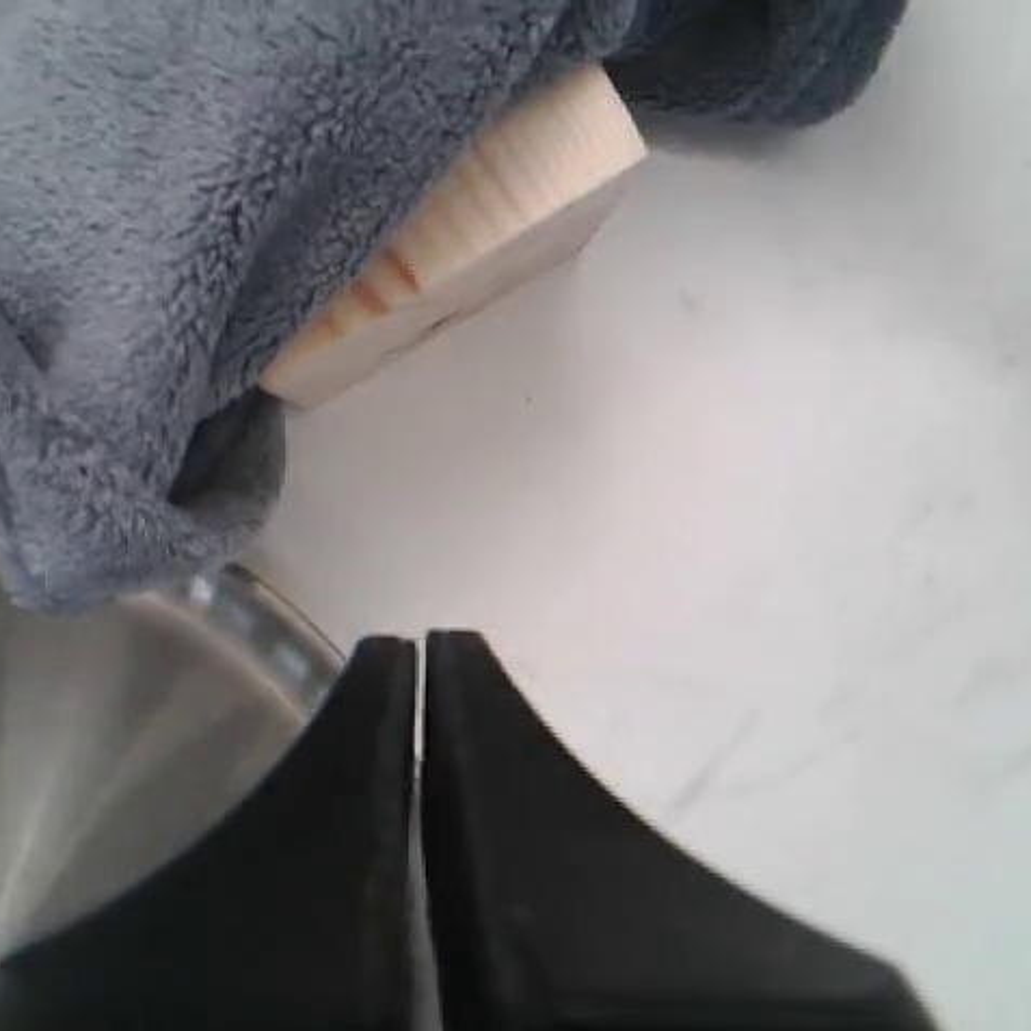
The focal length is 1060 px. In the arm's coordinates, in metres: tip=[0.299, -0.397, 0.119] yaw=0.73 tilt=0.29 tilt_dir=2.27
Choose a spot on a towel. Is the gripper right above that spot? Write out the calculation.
Towel: at (33, 232)
Spot straight below the gripper: (411, 561)
Error right in the image ≈ -0.060 m
Error up in the image ≈ 0.066 m
Image right, in the arm's axes = (cos(yaw), sin(yaw)) = (cos(0.73), sin(0.73)) = (0.745, 0.667)
Image up, in the arm's axes = (-sin(yaw), cos(yaw)) = (-0.667, 0.745)
Move = error right · image right + error up · image up = -0.060 · (0.745, 0.667) + 0.066 · (-0.667, 0.745) = (-0.089, 0.009) m
Target = tip + move = (0.299, -0.397) + (-0.089, 0.009) = (0.210, -0.388) m
Distance to move = √((-0.089)² + 0.009²) = 0.089 m
Lined up (within 0.02 m)? 0.089 ≥ 0.02, so no
